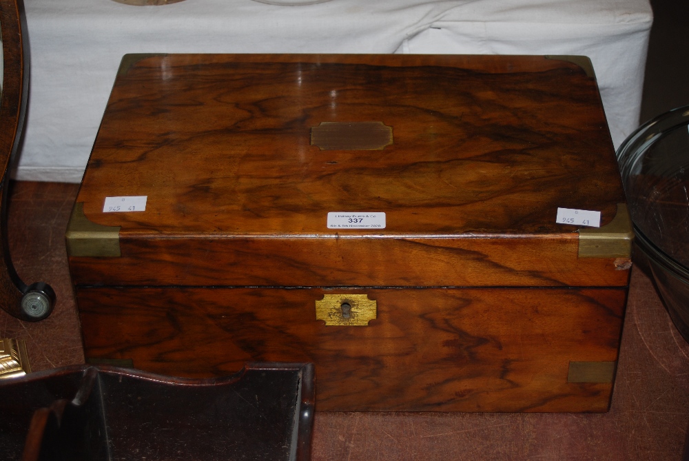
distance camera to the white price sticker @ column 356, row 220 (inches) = 34.1
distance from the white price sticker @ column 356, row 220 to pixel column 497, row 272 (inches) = 4.3
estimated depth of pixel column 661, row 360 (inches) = 39.4
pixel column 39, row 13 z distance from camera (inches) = 42.3
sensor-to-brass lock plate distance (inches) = 35.0
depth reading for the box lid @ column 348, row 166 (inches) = 36.0
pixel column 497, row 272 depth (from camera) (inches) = 34.3
